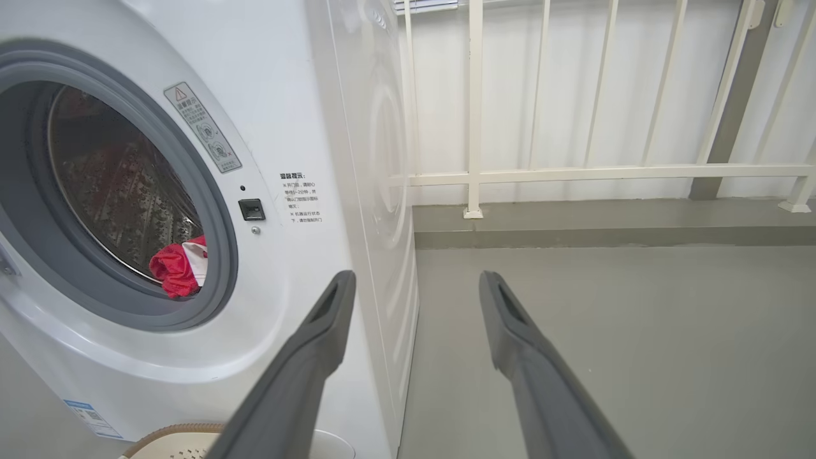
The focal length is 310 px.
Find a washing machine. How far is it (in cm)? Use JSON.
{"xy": [202, 120], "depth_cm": 27.9}
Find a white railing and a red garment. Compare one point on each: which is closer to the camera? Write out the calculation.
White railing: pixel (474, 177), depth ~ 121.4 cm
Red garment: pixel (171, 269), depth ~ 46.6 cm
Depths: 46.6 < 121.4
Closer: red garment
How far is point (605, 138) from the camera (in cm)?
116.6
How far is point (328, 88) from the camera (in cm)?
25.6
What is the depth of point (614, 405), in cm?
60.5
